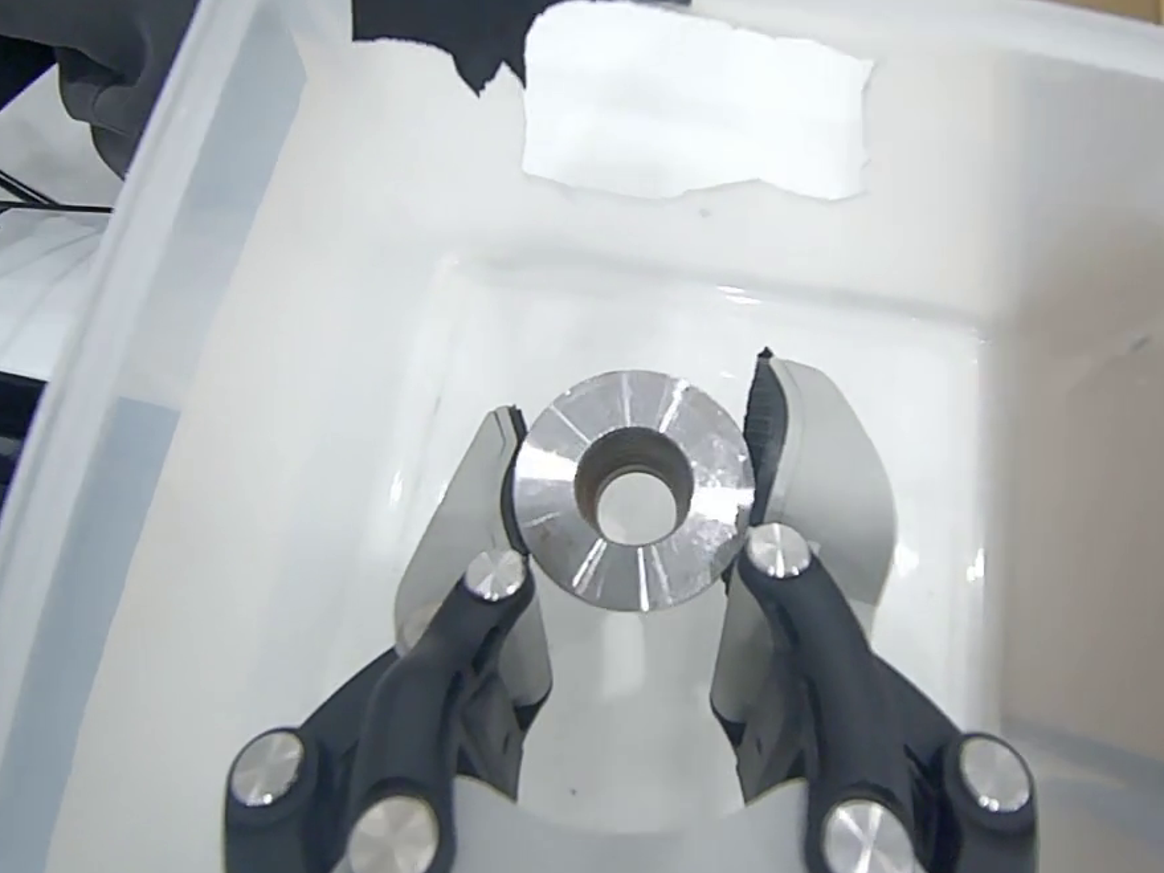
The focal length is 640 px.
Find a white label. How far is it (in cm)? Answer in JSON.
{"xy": [690, 126], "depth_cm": 13.6}
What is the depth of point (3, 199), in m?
0.515
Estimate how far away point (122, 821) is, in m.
0.108
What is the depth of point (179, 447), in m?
0.104
